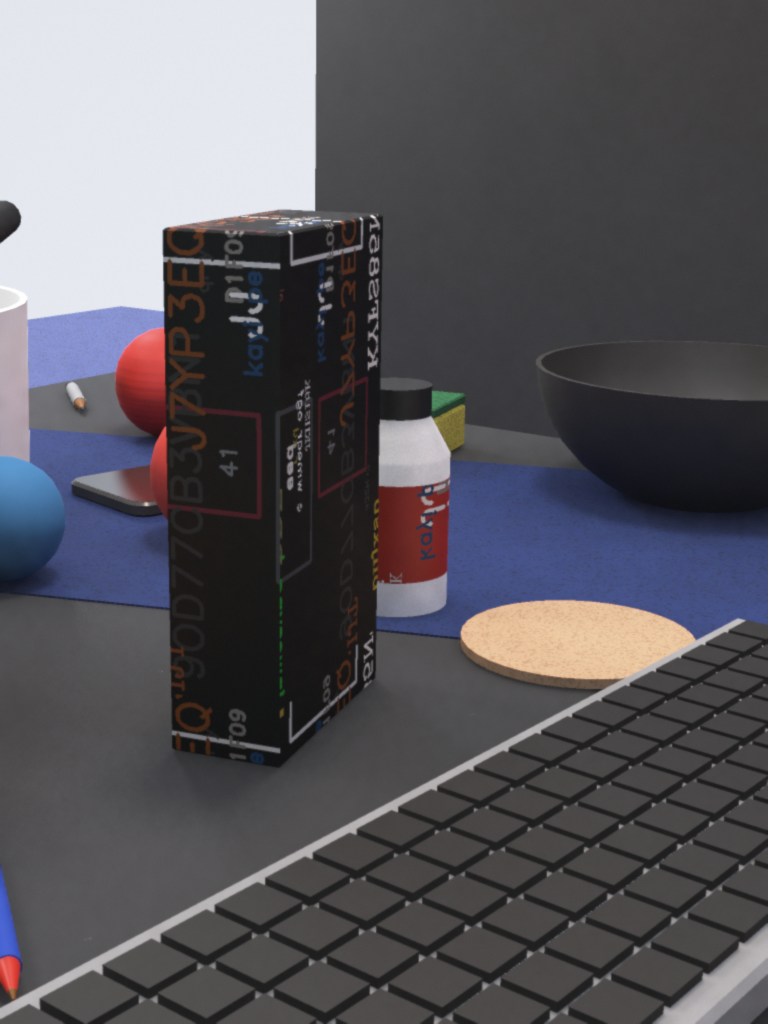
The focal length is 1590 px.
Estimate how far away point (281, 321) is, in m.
0.496
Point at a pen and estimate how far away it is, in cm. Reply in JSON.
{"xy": [75, 395], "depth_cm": 111.6}
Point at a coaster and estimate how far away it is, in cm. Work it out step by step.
Location: (570, 642)
Opposite edges: (461, 636), (674, 651)
Size in pixels = √((674 - 461)² + (651 - 636)²) = 214 px
Actual size ≈ 8.5 cm
Depth = focal length × actual size / size in pixels = 1590 × 8.5 / 214 = 63.2 cm
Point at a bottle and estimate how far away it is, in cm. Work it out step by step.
Location: (411, 502)
Opposite edges: (412, 615), (415, 379)
Size in pixels = √((415 - 412)² + (615 - 379)²) = 236 px
Actual size ≈ 10.2 cm
Depth = focal length × actual size / size in pixels = 1590 × 10.2 / 236 = 68.7 cm
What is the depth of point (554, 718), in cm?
54.2
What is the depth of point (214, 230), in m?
0.496
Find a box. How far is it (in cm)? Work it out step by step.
Location: (271, 475)
Opposite edges: (272, 211), (272, 766)
Size in pixels = 766 - 211 = 555 px
Actual size ≈ 19.0 cm
Depth = focal length × actual size / size in pixels = 1590 × 19.0 / 555 = 54.4 cm
